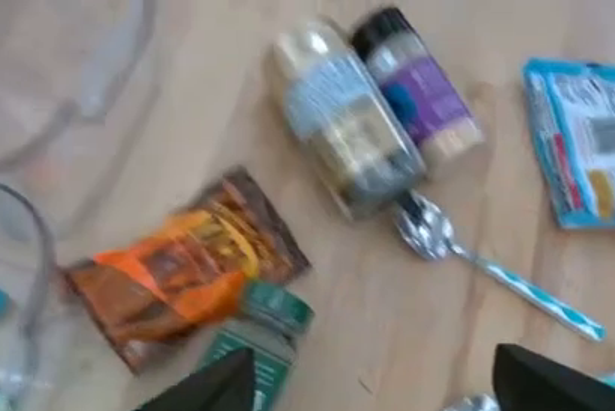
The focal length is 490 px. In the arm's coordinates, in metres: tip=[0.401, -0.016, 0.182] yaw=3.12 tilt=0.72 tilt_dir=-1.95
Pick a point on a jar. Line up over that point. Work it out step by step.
Jar: pixel (274, 356)
Going straight down, the gripper lands at: (252, 406)
Offset right in the picture ≈ 0.004 m
Offset up in the picture ≈ 0.023 m
Picture right, in the arm's axes = (cos(yaw), sin(yaw)) = (cos(3.12), sin(3.12)) = (-1.000, 0.022)
Picture up, in the arm's axes = (-sin(yaw), cos(yaw)) = (-0.022, -1.000)
Move = offset right * picture right + offset up * picture up = 0.004 * (-1.000, 0.022) + 0.023 * (-0.022, -1.000) = (-0.005, -0.023) m
Goal = tip + move = (0.401, -0.016) + (-0.005, -0.023) = (0.396, -0.039) m
Length of the move = sqrt((-0.005)^2 + (-0.023)^2) = 0.024 m
Lined up before the move (within 0.02 m)? 0.024 >= 0.02, so no
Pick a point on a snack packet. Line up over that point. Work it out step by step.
Snack packet: pixel (185, 267)
Going straight down, the gripper lands at: (252, 406)
Offset right in the picture ≈ -0.044 m
Offset up in the picture ≈ 0.072 m
Picture right, in the arm's axes = (cos(yaw), sin(yaw)) = (cos(3.12), sin(3.12)) = (-1.000, 0.022)
Picture up, in the arm's axes = (-sin(yaw), cos(yaw)) = (-0.022, -1.000)
Move = offset right * picture right + offset up * picture up = -0.044 * (-1.000, 0.022) + 0.072 * (-0.022, -1.000) = (0.042, -0.073) m
Goal = tip + move = (0.401, -0.016) + (0.042, -0.073) = (0.443, -0.089) m
Length of the move = sqrt(0.042^2 + (-0.073)^2) = 0.084 m
Lined up before the move (within 0.02 m)? 0.084 >= 0.02, so no
